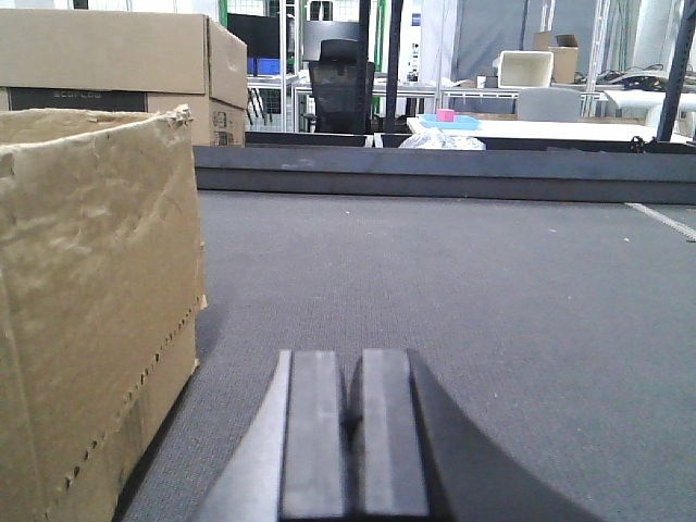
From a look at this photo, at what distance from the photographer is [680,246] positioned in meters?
0.74

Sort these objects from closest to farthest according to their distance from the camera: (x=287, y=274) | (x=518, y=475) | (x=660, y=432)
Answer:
1. (x=518, y=475)
2. (x=660, y=432)
3. (x=287, y=274)

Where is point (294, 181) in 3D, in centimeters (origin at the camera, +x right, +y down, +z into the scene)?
(-10.1, -11.9, 102.3)

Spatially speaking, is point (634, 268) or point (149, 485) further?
point (634, 268)

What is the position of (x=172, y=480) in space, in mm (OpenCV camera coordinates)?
(-90, 123, 280)

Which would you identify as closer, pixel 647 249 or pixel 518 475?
pixel 518 475

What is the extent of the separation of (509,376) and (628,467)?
0.11 meters

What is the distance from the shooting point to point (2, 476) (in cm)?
17.0

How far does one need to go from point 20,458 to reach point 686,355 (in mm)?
484

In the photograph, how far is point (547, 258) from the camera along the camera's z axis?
0.68 m

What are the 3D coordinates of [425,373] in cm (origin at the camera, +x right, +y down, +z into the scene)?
(1.5, 2.5, 10.4)

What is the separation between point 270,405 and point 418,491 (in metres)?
0.03

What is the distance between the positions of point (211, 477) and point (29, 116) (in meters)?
0.30

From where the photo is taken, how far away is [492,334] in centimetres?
49.0

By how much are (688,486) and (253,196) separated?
0.84 m

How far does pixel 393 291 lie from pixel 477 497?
1.671 ft

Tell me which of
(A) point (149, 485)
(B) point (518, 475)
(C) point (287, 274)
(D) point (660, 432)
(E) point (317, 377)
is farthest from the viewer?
(C) point (287, 274)

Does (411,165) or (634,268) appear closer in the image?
(634,268)

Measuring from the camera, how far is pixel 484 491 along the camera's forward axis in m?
0.07

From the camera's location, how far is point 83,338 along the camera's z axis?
8.37 inches

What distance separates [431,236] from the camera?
749 mm

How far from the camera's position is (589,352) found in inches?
18.11

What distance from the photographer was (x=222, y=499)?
2.88 inches
